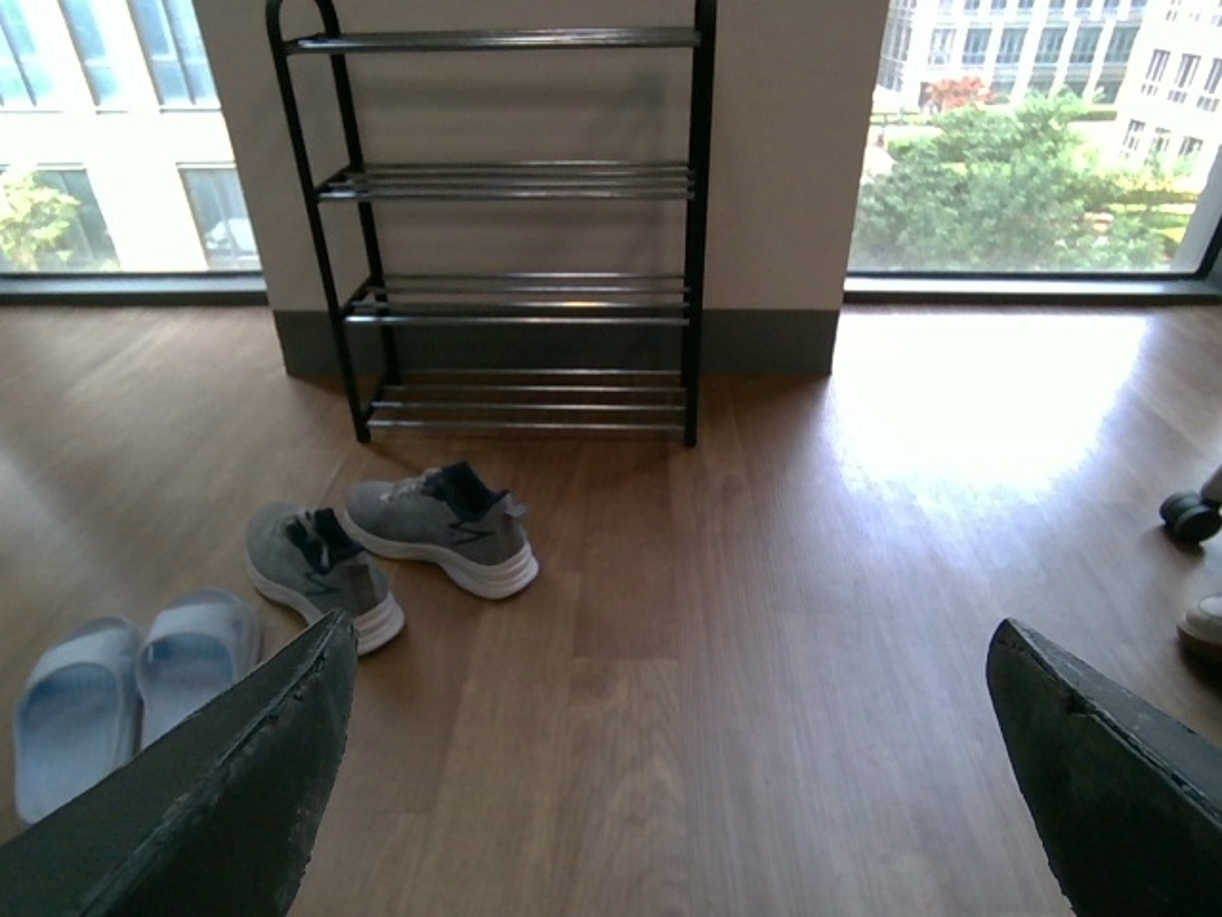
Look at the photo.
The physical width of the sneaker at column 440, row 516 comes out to 11 centimeters.
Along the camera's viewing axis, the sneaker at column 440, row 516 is 86 centimeters out.
